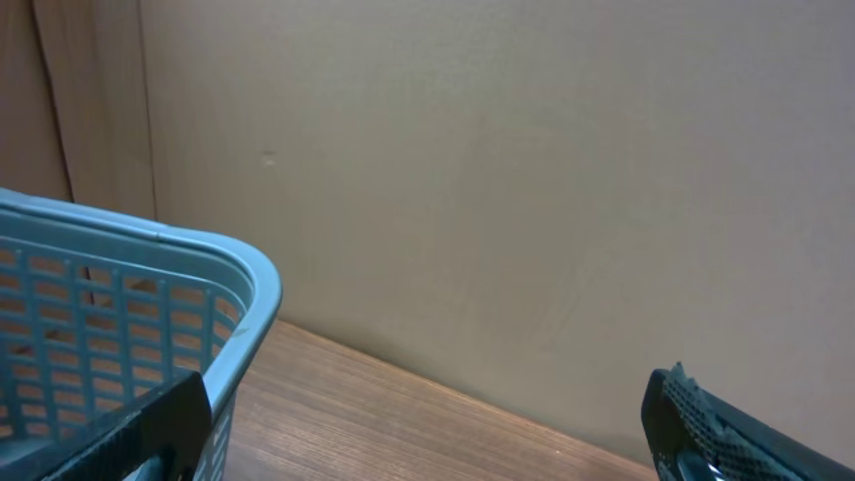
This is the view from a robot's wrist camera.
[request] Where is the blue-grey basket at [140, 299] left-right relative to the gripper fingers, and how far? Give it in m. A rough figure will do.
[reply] left by 0.22
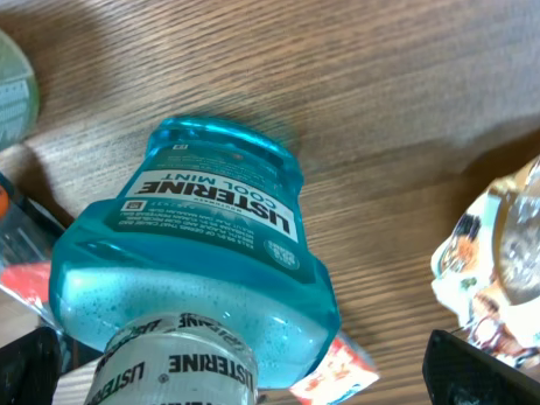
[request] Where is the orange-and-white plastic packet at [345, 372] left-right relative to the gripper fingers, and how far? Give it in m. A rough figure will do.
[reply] right by 0.07
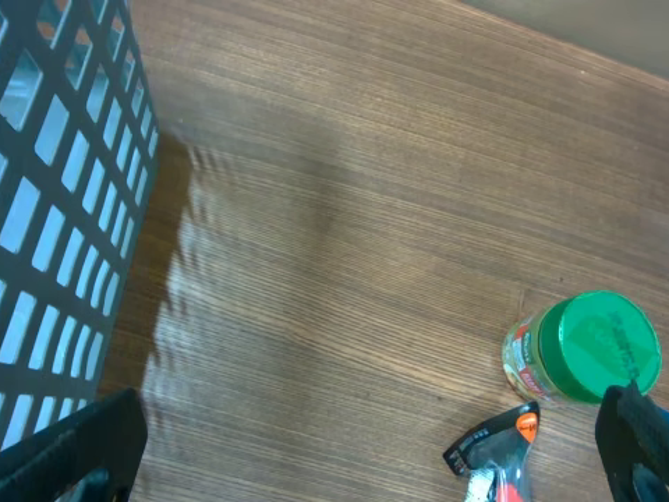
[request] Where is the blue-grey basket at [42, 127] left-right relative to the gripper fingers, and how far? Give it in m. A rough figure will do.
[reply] left by 0.12
